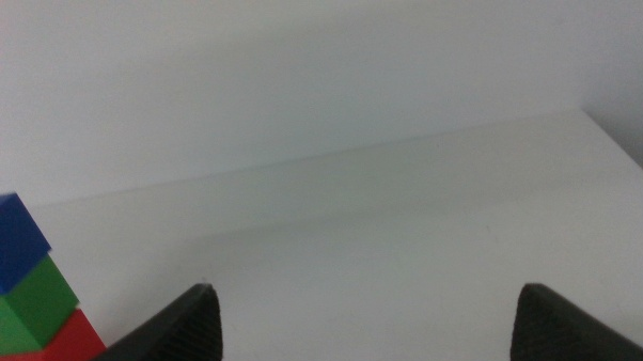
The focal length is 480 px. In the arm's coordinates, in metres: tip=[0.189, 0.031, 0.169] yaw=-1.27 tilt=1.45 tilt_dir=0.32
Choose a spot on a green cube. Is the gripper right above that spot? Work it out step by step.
Green cube: pixel (38, 304)
Spot straight below the gripper: below the picture
Error right in the picture ~ -0.237 m
Error up in the picture ~ 0.167 m
Picture right, in the arm's axes = (cos(yaw), sin(yaw)) = (cos(-1.27), sin(-1.27)) = (0.296, -0.955)
Picture up, in the arm's axes = (-sin(yaw), cos(yaw)) = (0.955, 0.296)
Move = error right * picture right + error up * picture up = -0.237 * (0.296, -0.955) + 0.167 * (0.955, 0.296) = (0.089, 0.276) m
New position = tip + move = (0.189, 0.031) + (0.089, 0.276) = (0.278, 0.307) m
Distance to move = sqrt(0.089**2 + 0.276**2) = 0.290 m
Lined up (within 0.02 m)? 0.290 >= 0.02, so no
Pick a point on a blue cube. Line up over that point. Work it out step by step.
Blue cube: pixel (25, 247)
Spot straight below the gripper: below the picture
Error right in the picture ~ -0.235 m
Error up in the picture ~ 0.180 m
Picture right, in the arm's axes = (cos(yaw), sin(yaw)) = (cos(-1.27), sin(-1.27)) = (0.296, -0.955)
Picture up, in the arm's axes = (-sin(yaw), cos(yaw)) = (0.955, 0.296)
Move = error right * picture right + error up * picture up = -0.235 * (0.296, -0.955) + 0.180 * (0.955, 0.296) = (0.102, 0.278) m
New position = tip + move = (0.189, 0.031) + (0.102, 0.278) = (0.291, 0.309) m
Distance to move = sqrt(0.102**2 + 0.278**2) = 0.296 m
Lined up before the move (within 0.02 m)? 0.296 >= 0.02, so no
